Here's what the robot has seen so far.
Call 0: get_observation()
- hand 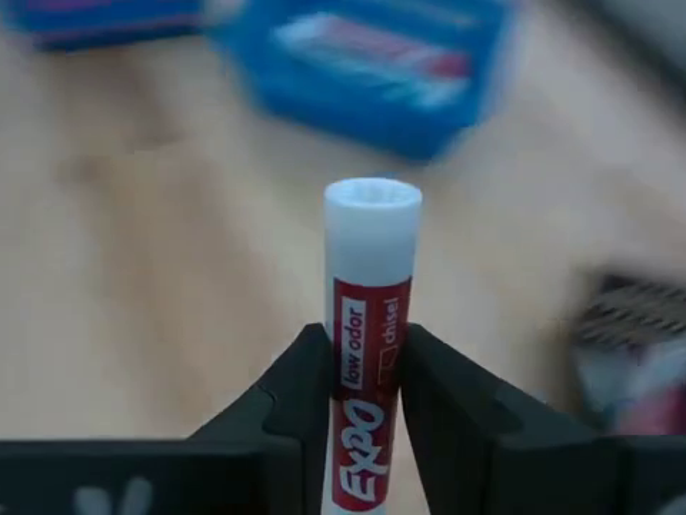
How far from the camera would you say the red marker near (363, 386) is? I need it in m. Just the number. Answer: 0.094
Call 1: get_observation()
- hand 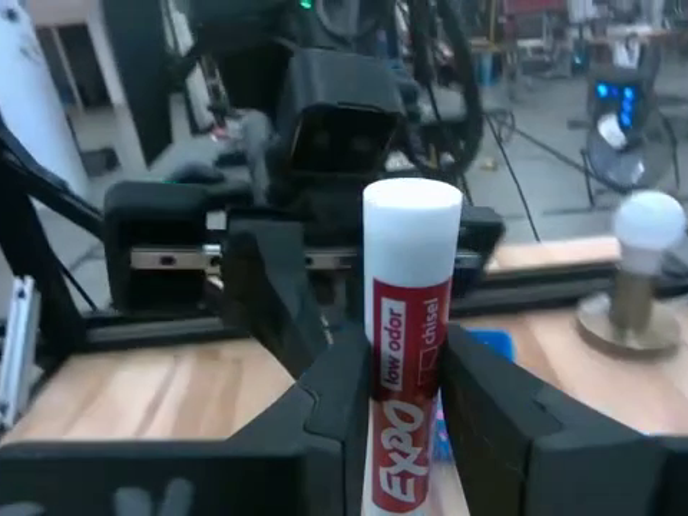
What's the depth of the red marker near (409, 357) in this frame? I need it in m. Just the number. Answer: 0.093
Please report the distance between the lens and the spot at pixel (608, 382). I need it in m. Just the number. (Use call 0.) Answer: 0.221
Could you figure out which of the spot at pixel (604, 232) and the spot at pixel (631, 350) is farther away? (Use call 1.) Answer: spot at pixel (604, 232)
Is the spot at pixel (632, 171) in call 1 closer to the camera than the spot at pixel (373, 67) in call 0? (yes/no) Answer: No.
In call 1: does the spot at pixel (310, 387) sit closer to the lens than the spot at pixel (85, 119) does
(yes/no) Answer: Yes.
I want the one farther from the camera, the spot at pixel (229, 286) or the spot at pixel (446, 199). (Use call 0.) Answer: spot at pixel (446, 199)
